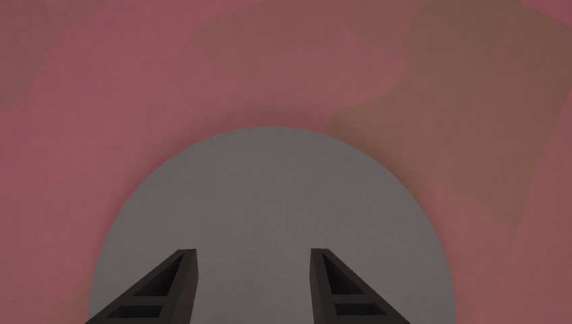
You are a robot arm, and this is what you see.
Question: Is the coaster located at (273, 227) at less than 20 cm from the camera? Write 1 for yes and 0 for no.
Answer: 1

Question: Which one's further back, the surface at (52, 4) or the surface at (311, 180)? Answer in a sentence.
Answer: For the surface at (52, 4) versus the surface at (311, 180), the deeper object is the surface at (52, 4).

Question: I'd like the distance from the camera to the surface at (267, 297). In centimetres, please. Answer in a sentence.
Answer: The depth of the surface at (267, 297) is 10.7 cm.

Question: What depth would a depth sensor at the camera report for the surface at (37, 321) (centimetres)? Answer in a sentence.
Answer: From the viewpoint of this photo, the surface at (37, 321) is 10.1 cm away.

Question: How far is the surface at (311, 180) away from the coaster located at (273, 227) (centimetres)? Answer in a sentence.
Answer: Between the surface at (311, 180) and the coaster located at (273, 227), the distance is 1.9 cm.

